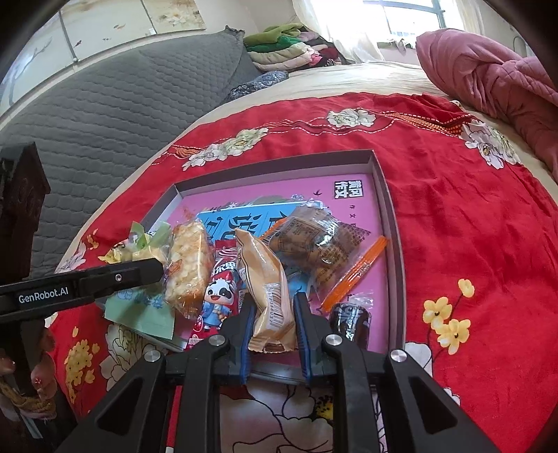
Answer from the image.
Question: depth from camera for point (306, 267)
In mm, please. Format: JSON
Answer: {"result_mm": 131}

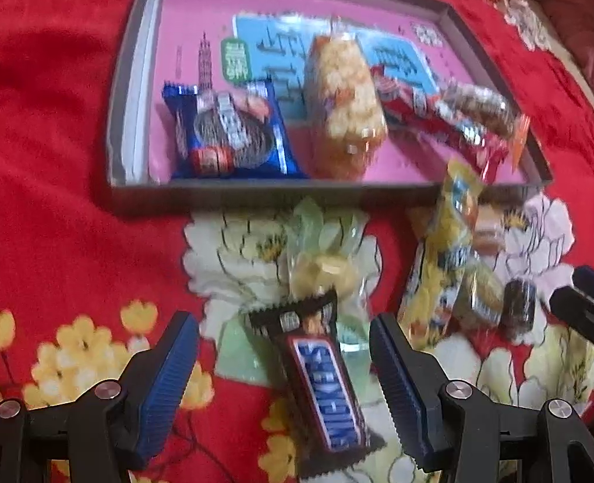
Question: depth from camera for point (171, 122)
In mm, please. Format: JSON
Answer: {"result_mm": 187}

